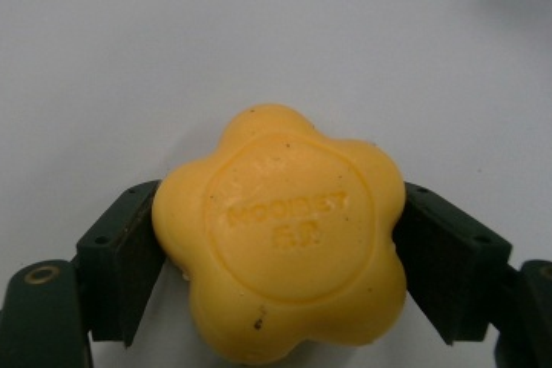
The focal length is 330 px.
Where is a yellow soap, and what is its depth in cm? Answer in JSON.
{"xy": [276, 210], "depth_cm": 6.4}
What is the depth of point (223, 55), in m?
0.13
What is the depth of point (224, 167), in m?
0.07
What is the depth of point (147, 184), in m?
0.09
